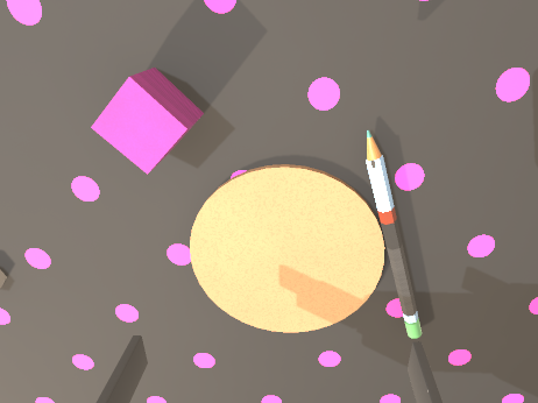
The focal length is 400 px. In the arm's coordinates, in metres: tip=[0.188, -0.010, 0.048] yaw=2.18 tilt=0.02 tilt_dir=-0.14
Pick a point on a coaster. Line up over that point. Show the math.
Coaster: at (287, 248)
Spot straight below the gripper: (289, 236)
Offset right in the picture ≈ -0.002 m
Offset up in the picture ≈ -0.007 m
Picture right, in the arm's axes = (cos(yaw), sin(yaw)) = (cos(2.18), sin(2.18)) = (-0.572, 0.820)
Picture up, in the arm's axes = (-sin(yaw), cos(yaw)) = (-0.820, -0.572)
Move = offset right × picture right + offset up × picture up = -0.002 × (-0.572, 0.820) + (-0.007) × (-0.820, -0.572) = (0.007, 0.002) m
Goal = tip + move = (0.188, -0.010) + (0.007, 0.002) = (0.195, -0.008) m
Length of the move = √(0.007² + 0.002²) = 0.007 m
Lined up to begin with (within 0.02 m)? 0.007 < 0.02, so yes
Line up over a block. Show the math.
Block: at (147, 119)
Spot straight below the gripper: (289, 236)
Offset right in the picture ≈ -0.054 m
Offset up in the picture ≈ 0.064 m
Picture right, in the arm's axes = (cos(yaw), sin(yaw)) = (cos(2.18), sin(2.18)) = (-0.572, 0.820)
Picture up, in the arm's axes = (-sin(yaw), cos(yaw)) = (-0.820, -0.572)
Move = offset right × picture right + offset up × picture up = -0.054 × (-0.572, 0.820) + 0.064 × (-0.820, -0.572) = (-0.022, -0.081) m
Goal = tip + move = (0.188, -0.010) + (-0.022, -0.081) = (0.166, -0.091) m
Length of the move = √((-0.022)² + (-0.081)²) = 0.084 m
Lined up to begin with (within 0.02 m)? 0.084 ≥ 0.02, so no
